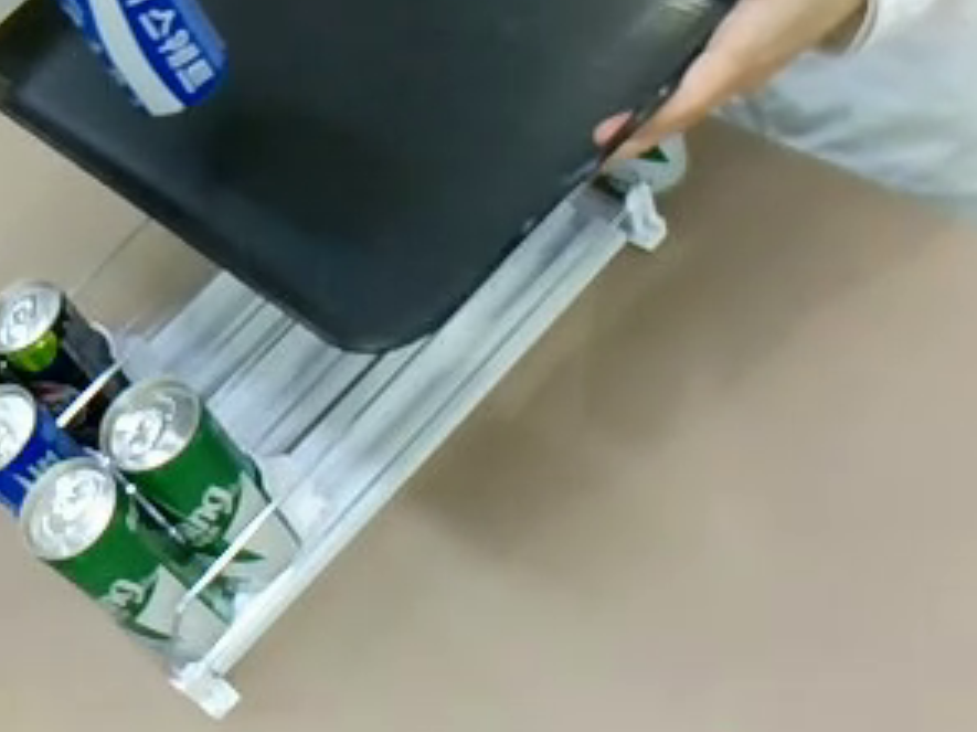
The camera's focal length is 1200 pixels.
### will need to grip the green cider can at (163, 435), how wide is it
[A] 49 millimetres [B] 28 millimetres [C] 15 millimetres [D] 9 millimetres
[A]

